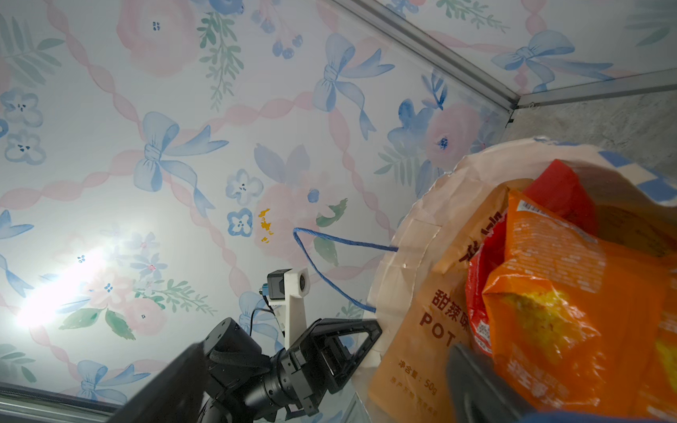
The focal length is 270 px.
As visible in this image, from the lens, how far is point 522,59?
500mm

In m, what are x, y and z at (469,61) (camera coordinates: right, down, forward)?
(0.279, -0.301, 0.576)

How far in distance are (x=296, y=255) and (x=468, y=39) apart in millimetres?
540

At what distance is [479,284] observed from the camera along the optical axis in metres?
0.21

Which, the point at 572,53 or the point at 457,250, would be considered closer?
the point at 457,250

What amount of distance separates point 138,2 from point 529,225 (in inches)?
26.39

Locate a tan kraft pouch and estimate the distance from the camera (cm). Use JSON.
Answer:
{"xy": [427, 339], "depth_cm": 24.9}

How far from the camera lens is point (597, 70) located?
44.0cm

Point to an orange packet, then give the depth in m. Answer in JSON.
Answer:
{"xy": [564, 298], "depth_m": 0.155}

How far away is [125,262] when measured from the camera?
53.6 cm

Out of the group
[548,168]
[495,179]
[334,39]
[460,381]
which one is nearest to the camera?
[460,381]

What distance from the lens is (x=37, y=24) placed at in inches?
17.17

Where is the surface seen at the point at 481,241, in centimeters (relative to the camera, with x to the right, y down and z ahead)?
(12.8, 2.5, 24.5)

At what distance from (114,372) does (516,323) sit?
0.78m

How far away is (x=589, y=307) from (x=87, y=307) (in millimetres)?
777

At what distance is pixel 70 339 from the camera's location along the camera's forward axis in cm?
54.9

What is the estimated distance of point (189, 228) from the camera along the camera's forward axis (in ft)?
1.80

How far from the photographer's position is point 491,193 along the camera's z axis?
237mm

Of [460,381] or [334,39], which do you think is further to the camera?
[334,39]
